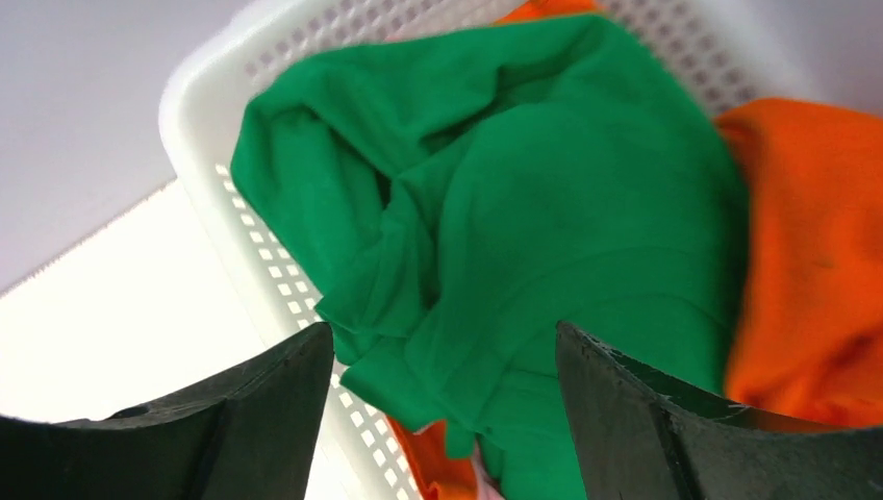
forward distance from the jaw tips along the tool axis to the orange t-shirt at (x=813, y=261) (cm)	2.5
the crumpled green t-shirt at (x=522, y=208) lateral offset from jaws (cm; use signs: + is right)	3.3
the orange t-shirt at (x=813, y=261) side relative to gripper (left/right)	right
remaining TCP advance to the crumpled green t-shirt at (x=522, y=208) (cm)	6.5
